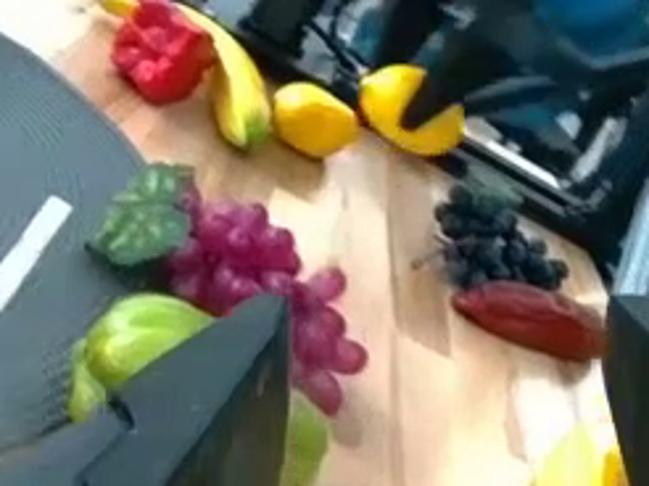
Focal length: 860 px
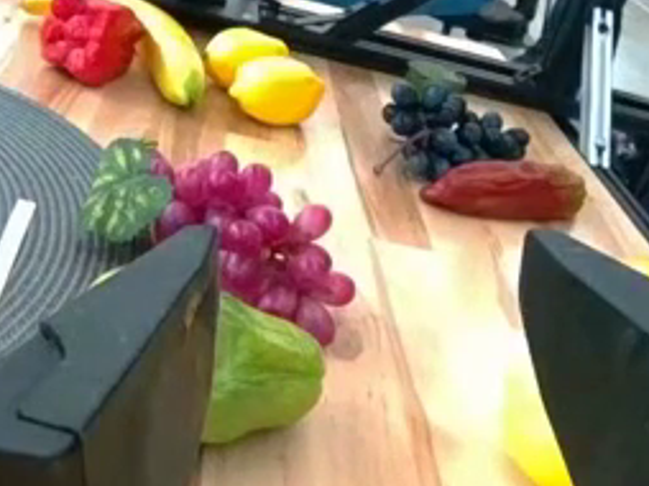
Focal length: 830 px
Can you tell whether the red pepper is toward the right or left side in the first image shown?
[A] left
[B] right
A
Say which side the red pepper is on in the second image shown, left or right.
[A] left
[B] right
A
